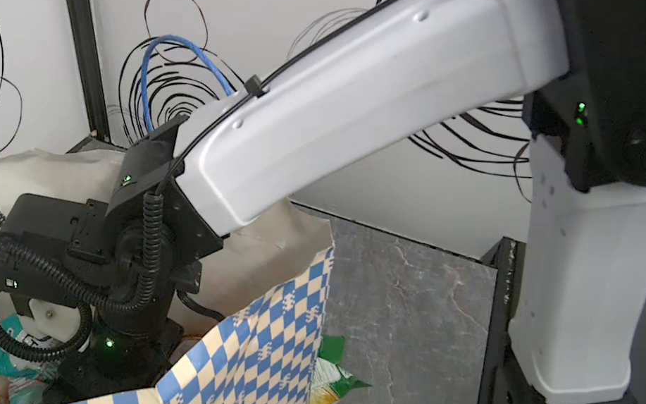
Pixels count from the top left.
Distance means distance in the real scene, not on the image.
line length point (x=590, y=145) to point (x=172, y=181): 0.200 meters
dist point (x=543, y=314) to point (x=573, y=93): 0.163 meters
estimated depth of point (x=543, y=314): 0.368 meters
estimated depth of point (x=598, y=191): 0.294 meters
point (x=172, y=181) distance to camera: 0.248 meters
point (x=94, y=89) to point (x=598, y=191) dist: 0.821 meters
